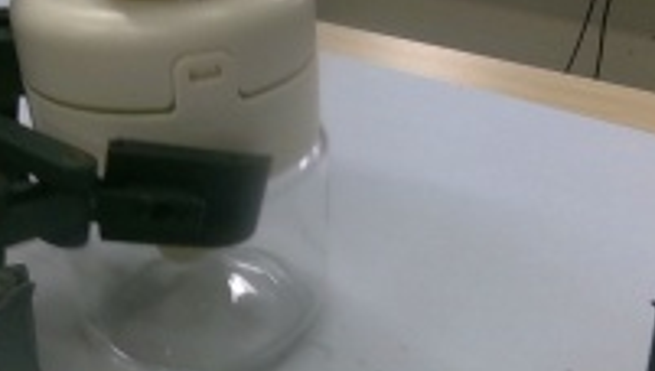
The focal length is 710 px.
What is the distance between the camera and pixel (x=624, y=43)? In centimetres, please.
Pixel (x=624, y=43) sits about 139.8 centimeters away.
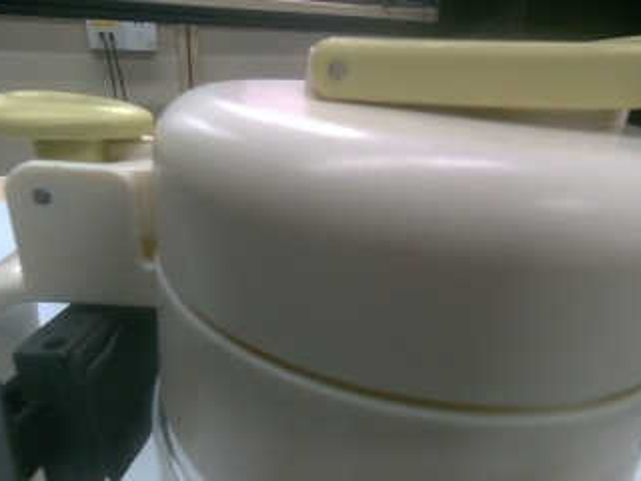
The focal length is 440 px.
What is the distance between the camera and pixel (x=13, y=159)? In centimetres, please.
Pixel (x=13, y=159) sits about 120.3 centimeters away.
